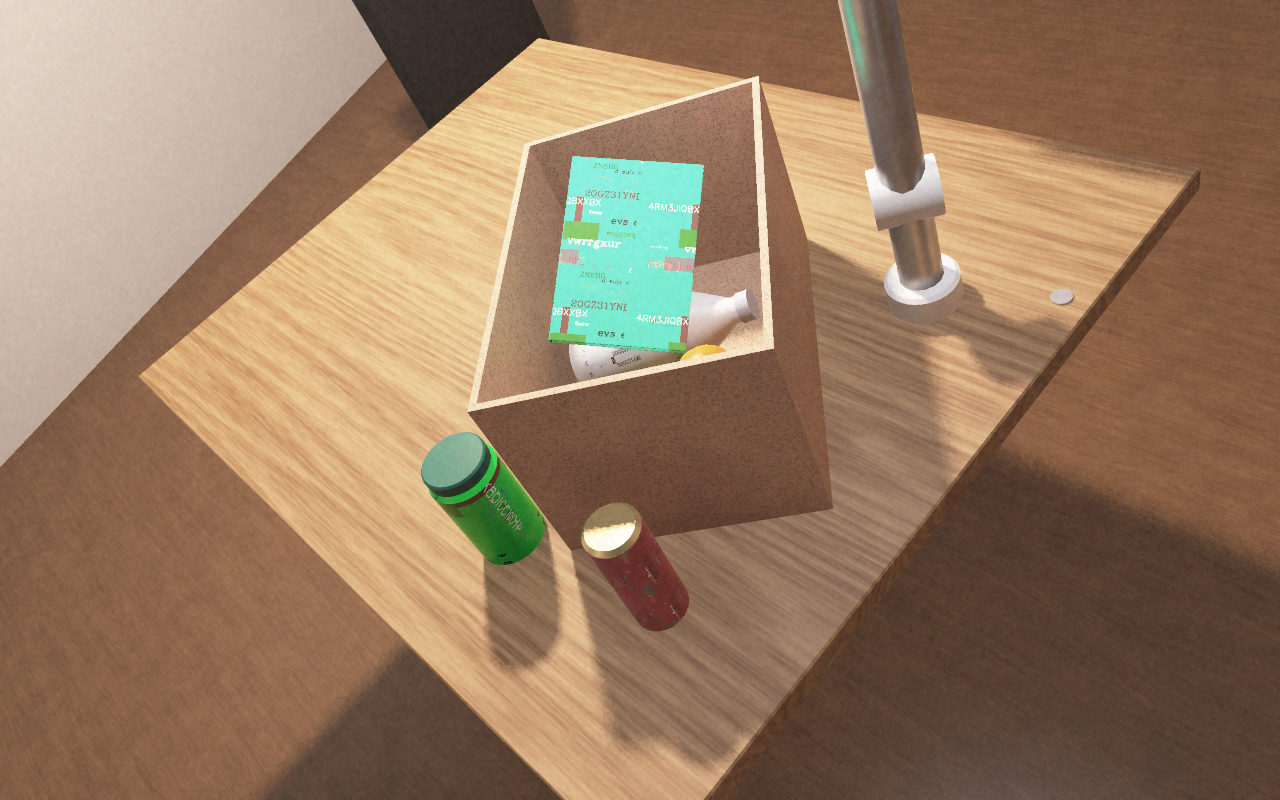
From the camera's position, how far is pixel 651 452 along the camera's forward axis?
0.846 meters

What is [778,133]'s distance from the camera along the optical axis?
4.254ft

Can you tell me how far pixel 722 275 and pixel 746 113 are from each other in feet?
0.662

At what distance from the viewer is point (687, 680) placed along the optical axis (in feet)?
2.747

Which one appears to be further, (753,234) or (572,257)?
(753,234)

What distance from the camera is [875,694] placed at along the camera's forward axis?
156.4 cm

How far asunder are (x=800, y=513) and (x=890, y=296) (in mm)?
252

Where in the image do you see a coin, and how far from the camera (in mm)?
[1061,296], 959 mm

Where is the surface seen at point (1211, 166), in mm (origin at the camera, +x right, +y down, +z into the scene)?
(1174, -480, 2024)

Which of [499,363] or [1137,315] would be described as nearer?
[499,363]

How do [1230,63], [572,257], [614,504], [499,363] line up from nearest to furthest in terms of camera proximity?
[614,504] < [499,363] < [572,257] < [1230,63]

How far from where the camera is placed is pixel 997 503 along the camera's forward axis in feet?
5.589

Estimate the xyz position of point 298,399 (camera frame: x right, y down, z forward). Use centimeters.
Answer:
(-44.6, -0.1, 128.8)

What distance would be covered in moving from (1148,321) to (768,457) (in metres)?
1.312

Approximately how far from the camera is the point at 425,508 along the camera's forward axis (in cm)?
107.8

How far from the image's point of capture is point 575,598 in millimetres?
932

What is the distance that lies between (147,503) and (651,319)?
2.094 m

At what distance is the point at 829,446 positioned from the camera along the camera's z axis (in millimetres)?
943

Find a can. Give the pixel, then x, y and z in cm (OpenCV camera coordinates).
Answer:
(635, 566), at (-0.4, 13.5, 80.0)
